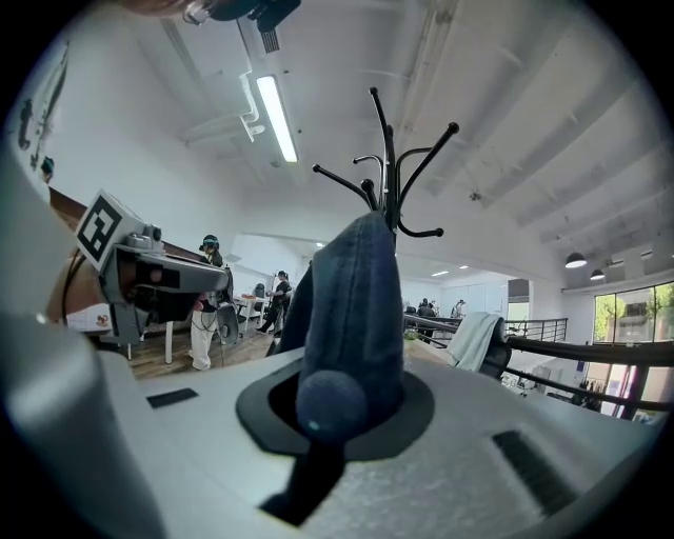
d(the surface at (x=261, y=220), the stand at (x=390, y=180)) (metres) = 3.37
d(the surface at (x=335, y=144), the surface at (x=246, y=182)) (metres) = 2.09
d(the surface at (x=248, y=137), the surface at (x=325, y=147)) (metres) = 1.25
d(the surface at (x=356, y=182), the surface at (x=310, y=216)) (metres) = 1.16
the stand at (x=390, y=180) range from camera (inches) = 14
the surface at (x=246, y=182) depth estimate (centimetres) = 294
